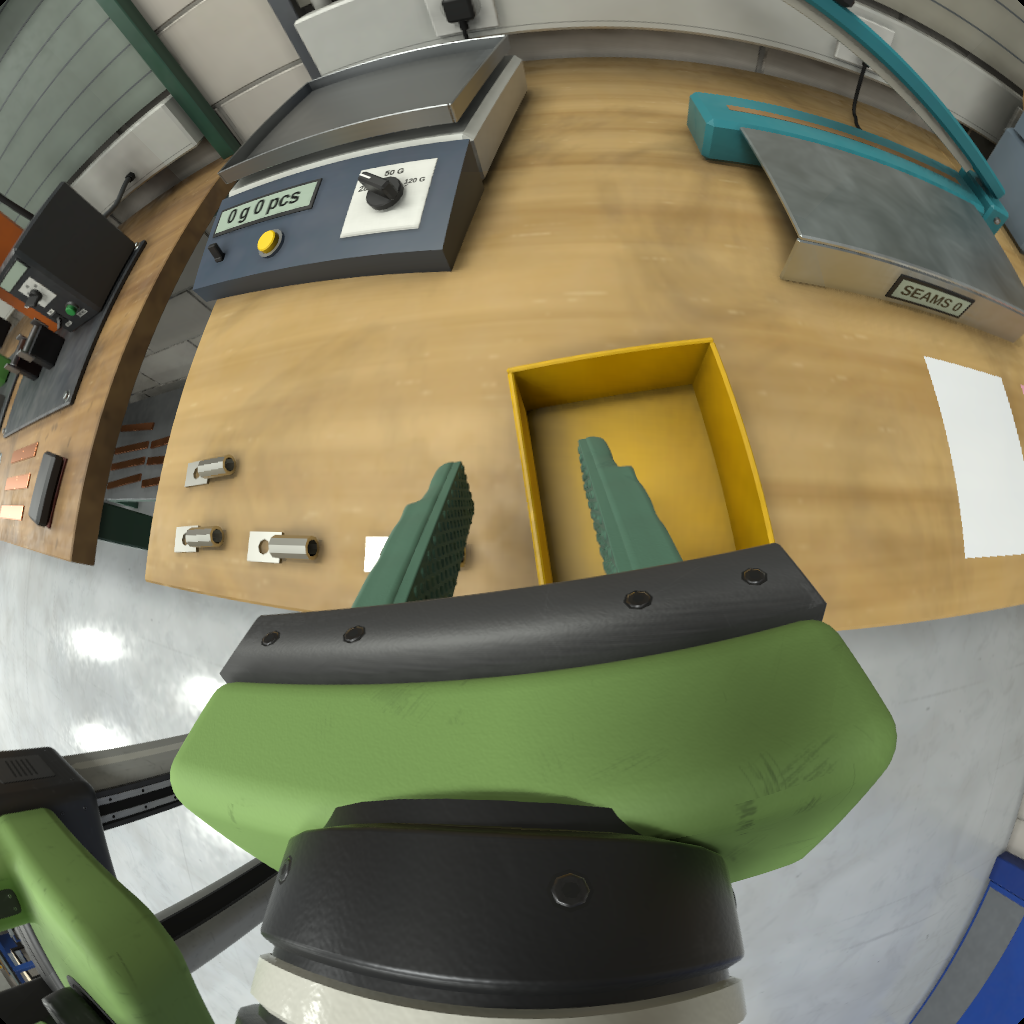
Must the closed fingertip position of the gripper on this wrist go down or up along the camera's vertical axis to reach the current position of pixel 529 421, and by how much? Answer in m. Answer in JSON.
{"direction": "up", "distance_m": 0.038}

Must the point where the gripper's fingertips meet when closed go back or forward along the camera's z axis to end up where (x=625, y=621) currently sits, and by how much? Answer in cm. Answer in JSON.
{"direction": "back", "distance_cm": 12.1}

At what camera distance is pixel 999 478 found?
18.5 centimetres

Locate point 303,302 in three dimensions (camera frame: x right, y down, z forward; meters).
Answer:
(-0.182, -0.183, 0.318)

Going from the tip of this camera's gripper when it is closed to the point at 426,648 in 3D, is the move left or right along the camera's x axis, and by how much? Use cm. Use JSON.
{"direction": "left", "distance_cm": 1.9}

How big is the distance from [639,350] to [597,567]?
4.56 inches

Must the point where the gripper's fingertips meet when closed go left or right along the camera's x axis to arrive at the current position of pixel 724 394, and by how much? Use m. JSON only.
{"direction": "right", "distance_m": 0.102}

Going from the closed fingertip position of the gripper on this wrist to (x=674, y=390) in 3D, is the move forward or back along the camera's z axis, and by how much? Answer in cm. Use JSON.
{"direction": "forward", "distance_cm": 5.8}

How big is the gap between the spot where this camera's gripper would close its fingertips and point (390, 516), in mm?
110

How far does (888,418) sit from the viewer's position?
8.50 inches

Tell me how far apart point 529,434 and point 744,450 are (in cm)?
12.1

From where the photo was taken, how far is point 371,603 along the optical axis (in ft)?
0.328

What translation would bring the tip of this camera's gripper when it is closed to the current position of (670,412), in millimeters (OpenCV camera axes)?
(88, -43, 55)

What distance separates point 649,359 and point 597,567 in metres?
0.115

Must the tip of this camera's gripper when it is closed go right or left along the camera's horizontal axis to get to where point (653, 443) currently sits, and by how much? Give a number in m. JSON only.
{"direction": "right", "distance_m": 0.076}

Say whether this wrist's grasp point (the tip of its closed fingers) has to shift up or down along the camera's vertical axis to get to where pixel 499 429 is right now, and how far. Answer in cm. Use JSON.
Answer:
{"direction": "up", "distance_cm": 3.4}

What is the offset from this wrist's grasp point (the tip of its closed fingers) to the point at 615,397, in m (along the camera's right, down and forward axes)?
(0.056, -0.053, 0.063)

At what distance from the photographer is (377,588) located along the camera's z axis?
10.6cm

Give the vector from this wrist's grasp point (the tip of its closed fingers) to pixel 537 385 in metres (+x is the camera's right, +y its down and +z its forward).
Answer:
(0.008, -0.053, 0.042)

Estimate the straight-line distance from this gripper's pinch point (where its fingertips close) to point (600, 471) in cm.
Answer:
5.0
